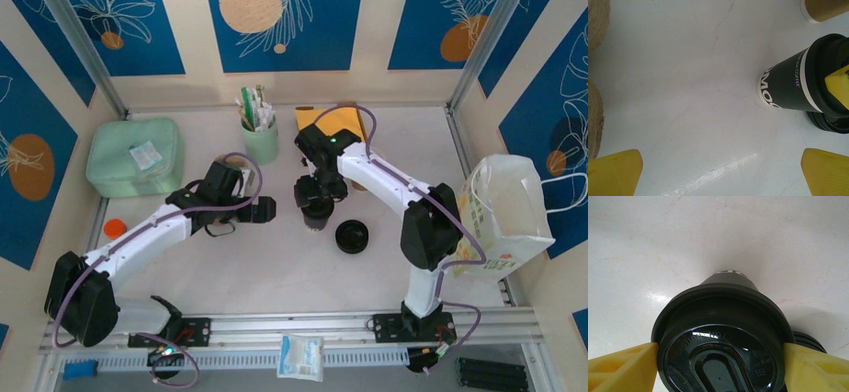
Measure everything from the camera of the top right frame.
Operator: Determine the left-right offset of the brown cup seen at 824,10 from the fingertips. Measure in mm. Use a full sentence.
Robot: The side offset from the fingertips to the brown cup seen at 824,10 works out to 179 millimetres to the right.
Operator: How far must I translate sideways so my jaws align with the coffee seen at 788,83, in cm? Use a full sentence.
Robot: I need to move sideways to line up with the coffee seen at 788,83, and the move is 8.0 centimetres to the right.
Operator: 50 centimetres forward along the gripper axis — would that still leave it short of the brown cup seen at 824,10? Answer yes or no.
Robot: no
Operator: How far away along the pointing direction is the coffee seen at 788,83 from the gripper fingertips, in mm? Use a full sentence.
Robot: Along the gripper's pointing direction, the coffee seen at 788,83 lies ahead of the fingertips by 110 millimetres.
